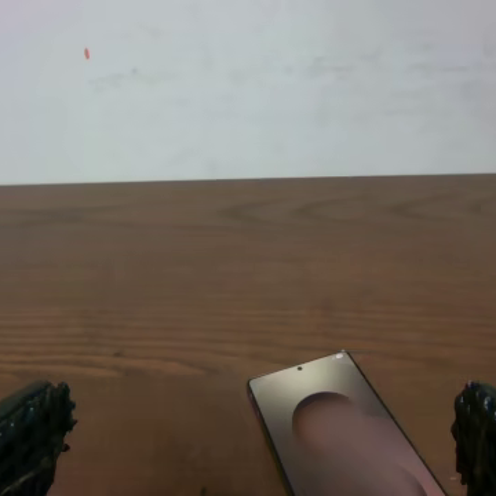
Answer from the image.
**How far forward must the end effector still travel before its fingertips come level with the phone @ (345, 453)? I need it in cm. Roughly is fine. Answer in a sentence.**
Along where the gripper points, the separation between its tips and the phone @ (345, 453) is 11 cm.

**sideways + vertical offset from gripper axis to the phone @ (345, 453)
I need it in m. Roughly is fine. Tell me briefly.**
Go 0.05 m to the right and 0.14 m down.

